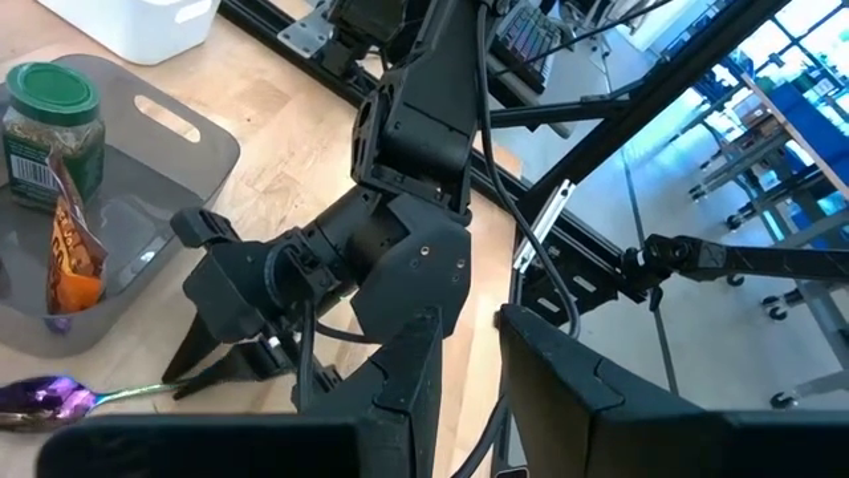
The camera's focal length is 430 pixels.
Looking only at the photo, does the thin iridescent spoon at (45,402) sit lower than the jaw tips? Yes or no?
Yes
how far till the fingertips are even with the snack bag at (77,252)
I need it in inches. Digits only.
4.5
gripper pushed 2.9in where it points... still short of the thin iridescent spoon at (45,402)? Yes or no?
Yes
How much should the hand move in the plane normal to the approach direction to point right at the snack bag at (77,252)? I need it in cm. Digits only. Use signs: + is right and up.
(-19.7, -2.7)
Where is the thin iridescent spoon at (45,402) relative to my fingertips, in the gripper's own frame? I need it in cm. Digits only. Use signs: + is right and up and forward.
(-23.7, -12.0, 10.8)
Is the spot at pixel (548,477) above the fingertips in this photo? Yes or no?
No
